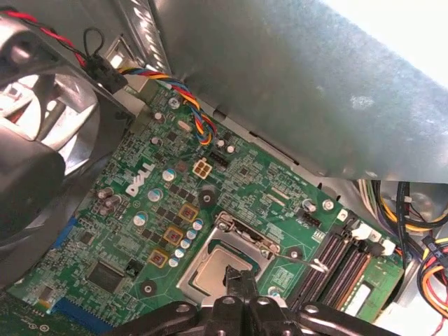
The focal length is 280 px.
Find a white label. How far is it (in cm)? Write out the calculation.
Pixel: (138, 180)
Opposite edges: (129, 194), (149, 165)
Size in the image = √((149 − 129)² + (194 − 165)²) = 35 px
Physical size ≈ 2.4 cm
Distance from the camera = focal length × physical size ÷ size in the image = 280 × 2.4 ÷ 35 = 19.2 cm
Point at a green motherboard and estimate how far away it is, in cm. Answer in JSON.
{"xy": [124, 262], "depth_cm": 19.4}
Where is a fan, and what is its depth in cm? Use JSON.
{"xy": [86, 124], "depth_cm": 12.6}
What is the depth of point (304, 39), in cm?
7.3
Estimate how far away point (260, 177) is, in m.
0.201
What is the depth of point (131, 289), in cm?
19.3
